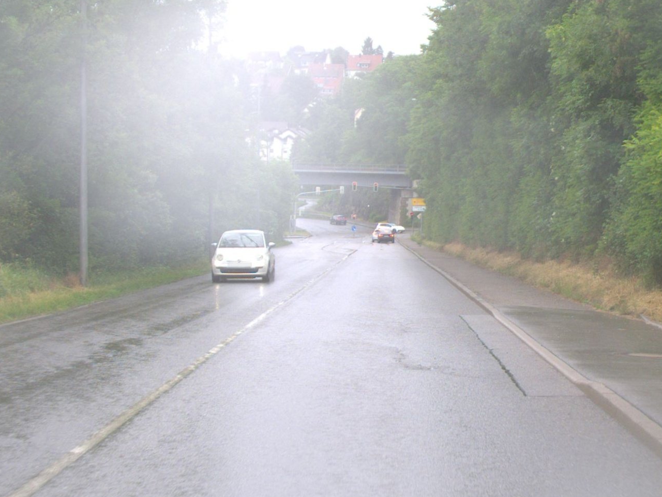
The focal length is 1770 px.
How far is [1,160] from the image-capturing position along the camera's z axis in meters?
38.7

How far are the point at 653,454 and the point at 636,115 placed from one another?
82.0 ft

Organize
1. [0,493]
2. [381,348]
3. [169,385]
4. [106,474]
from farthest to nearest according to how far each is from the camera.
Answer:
[381,348]
[169,385]
[106,474]
[0,493]

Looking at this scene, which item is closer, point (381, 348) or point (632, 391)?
point (632, 391)

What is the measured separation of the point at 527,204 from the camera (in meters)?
65.0

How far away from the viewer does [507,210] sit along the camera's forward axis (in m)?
77.0

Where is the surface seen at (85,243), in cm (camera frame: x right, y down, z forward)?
(-622, -13, 4519)

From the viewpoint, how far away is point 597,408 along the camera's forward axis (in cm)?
1458

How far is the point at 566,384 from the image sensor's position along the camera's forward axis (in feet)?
54.7

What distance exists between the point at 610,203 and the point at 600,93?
8.57ft

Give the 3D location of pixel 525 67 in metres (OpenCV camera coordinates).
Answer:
(5.49, -5.08, 49.94)

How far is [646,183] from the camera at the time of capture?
33523mm

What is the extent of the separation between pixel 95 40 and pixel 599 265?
42.2ft

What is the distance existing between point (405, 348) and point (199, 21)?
100 ft

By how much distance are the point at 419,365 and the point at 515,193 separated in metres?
50.7

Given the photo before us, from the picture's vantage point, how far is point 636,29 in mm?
37060

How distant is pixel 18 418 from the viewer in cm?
1390

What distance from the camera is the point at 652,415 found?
517 inches

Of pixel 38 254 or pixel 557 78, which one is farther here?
pixel 557 78

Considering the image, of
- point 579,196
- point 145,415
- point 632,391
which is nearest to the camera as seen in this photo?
point 145,415

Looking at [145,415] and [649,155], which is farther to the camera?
[649,155]

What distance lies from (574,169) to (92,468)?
3651cm

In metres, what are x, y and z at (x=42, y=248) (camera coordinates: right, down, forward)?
(-6.78, 0.00, 41.88)
